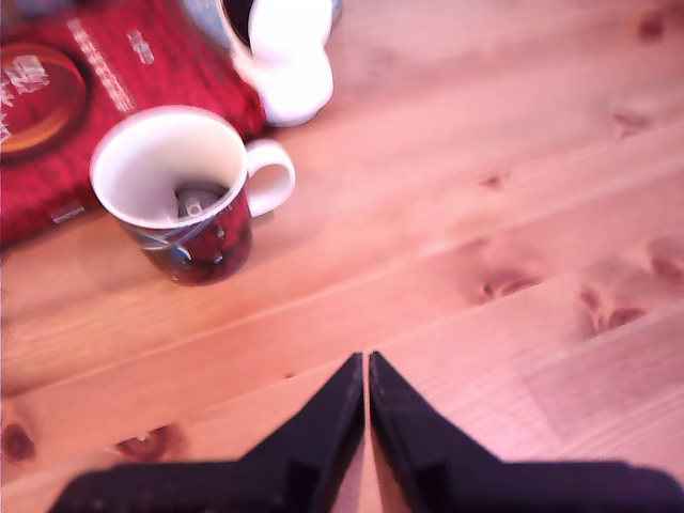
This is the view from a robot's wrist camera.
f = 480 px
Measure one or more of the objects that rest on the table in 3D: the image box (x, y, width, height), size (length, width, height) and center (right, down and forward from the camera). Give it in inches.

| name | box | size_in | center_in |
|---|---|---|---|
| white and red mug | [90, 106, 205, 179] | [4.2, 3.1, 3.3] | [-3.2, -1.5, 11.6] |
| white plastic object | [232, 45, 101, 81] | [3.0, 1.3, 2.0] | [-1.5, -4.9, 14.3] |

